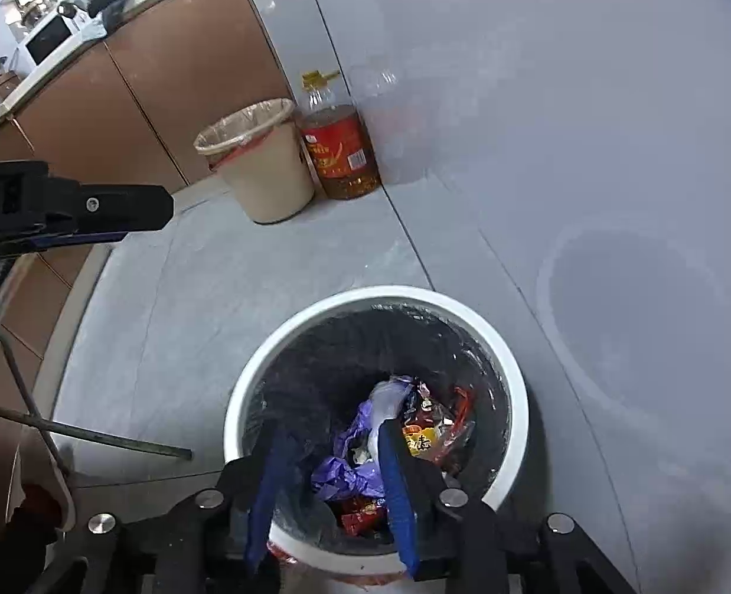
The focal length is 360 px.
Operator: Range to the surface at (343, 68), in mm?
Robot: 751 mm
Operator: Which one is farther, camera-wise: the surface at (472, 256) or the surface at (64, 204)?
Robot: the surface at (472, 256)
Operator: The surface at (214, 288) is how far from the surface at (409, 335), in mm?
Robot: 646 mm
